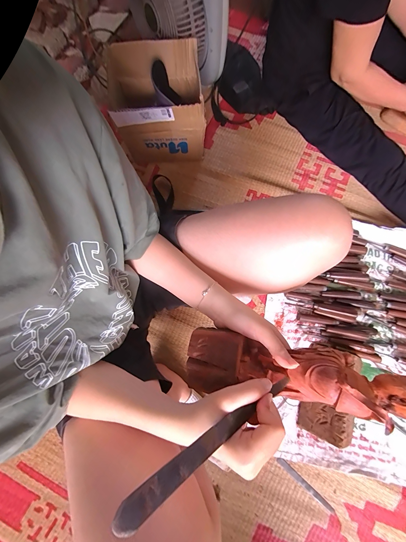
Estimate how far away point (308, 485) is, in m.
0.56
